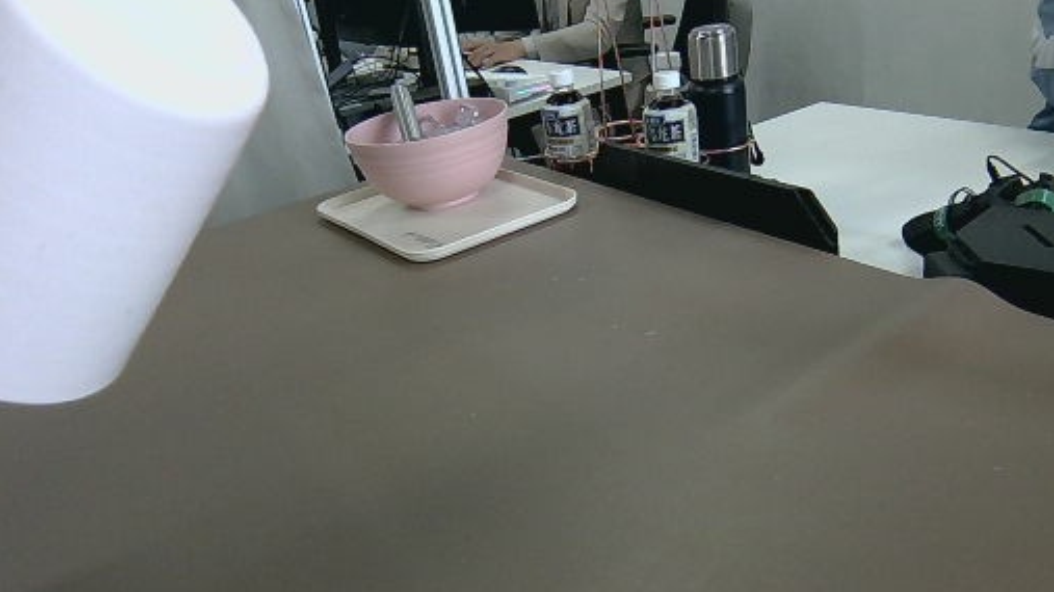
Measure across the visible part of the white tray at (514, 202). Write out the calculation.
Actual span: about 26.5 cm
Opposite edges: (348, 229), (573, 202)
Span in pixels = sqrt((573 - 348)^2 + (229 - 202)^2) = 227 px
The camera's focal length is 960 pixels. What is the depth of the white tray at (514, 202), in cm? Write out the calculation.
Depth = focal length * actual span / span in pixels = 960 * 26.5 / 227 = 112.1 cm
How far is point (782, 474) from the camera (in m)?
0.584
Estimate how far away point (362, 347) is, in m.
0.842
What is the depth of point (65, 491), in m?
0.694
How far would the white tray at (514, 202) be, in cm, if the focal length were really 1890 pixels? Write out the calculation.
Depth = focal length * actual span / span in pixels = 1890 * 26.5 / 227 = 220.6 cm
